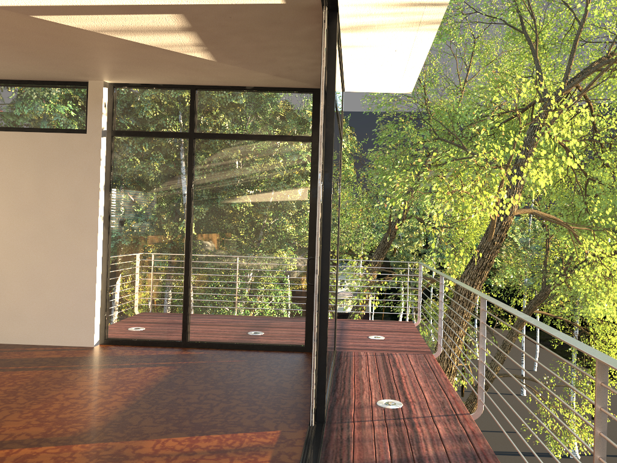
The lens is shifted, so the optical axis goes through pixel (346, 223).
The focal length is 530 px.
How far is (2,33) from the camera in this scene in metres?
3.24

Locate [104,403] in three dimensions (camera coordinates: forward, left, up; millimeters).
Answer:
(3419, 1550, -1156)

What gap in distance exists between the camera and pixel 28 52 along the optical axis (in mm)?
3791

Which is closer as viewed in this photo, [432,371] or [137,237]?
[432,371]

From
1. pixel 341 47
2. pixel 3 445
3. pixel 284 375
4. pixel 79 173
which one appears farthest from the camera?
pixel 79 173

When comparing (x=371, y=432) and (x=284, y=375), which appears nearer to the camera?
(x=371, y=432)

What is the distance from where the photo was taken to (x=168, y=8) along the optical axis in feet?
9.70

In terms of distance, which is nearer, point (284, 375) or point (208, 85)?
point (284, 375)

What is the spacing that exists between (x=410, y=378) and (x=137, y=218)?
2923mm

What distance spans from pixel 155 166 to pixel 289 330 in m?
2.01

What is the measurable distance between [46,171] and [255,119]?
6.55 ft

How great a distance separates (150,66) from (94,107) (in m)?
1.14

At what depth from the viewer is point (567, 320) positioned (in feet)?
46.5

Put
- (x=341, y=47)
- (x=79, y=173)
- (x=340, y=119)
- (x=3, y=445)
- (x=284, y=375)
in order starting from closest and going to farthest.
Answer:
(x=3, y=445), (x=341, y=47), (x=284, y=375), (x=340, y=119), (x=79, y=173)

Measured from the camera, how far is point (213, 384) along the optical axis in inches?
153

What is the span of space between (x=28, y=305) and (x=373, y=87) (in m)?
3.86

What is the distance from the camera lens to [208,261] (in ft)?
16.5

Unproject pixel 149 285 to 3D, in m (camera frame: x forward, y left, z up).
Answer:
(5.04, 1.86, -0.59)

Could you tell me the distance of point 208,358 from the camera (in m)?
4.66

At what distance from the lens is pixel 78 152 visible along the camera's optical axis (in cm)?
496

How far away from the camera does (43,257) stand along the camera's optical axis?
4.96m

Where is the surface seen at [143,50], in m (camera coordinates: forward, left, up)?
(3.60, 1.37, 1.17)

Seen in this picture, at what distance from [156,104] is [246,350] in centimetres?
248
